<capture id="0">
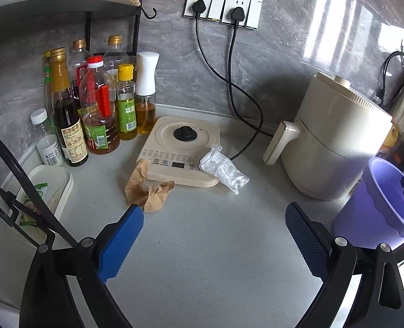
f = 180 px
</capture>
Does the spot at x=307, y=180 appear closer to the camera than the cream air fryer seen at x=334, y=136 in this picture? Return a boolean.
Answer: False
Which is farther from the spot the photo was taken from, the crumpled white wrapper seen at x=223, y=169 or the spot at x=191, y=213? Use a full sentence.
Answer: Of the two, the crumpled white wrapper seen at x=223, y=169 and the spot at x=191, y=213, the farther is the crumpled white wrapper seen at x=223, y=169.
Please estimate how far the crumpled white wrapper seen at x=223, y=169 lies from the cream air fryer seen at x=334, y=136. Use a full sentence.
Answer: The vector from the crumpled white wrapper seen at x=223, y=169 to the cream air fryer seen at x=334, y=136 has a length of 0.230 m.
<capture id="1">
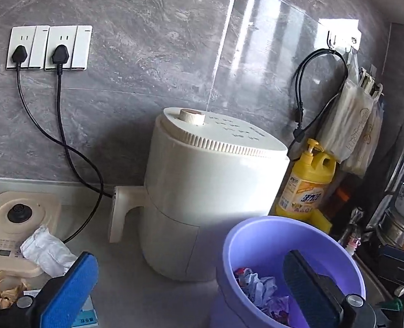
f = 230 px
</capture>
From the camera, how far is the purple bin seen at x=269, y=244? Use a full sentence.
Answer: Along the camera's viewing axis, the purple bin seen at x=269, y=244 is 0.324 m out.
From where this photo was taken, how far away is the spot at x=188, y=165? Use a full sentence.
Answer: The camera sees the spot at x=188, y=165 at a depth of 0.286 m.
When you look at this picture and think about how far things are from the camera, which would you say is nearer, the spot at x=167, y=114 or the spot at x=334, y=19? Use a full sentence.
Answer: Of the spot at x=334, y=19 and the spot at x=167, y=114, the one nearer the lens is the spot at x=167, y=114.
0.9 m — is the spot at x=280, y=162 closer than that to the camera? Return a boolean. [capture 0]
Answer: True
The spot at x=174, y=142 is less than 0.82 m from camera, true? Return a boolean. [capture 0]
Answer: True
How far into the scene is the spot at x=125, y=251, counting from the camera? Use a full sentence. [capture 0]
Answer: Relative to the camera, the spot at x=125, y=251 sits at a depth of 0.084 m.
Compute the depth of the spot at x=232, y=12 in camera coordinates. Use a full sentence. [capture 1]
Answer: The spot at x=232, y=12 lies at roughly 0.419 m from the camera.
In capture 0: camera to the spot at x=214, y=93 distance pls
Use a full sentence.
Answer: Measured from the camera, the spot at x=214, y=93 is 0.459 m away.
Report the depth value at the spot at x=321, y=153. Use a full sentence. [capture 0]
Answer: The spot at x=321, y=153 has a depth from the camera of 0.300 m.
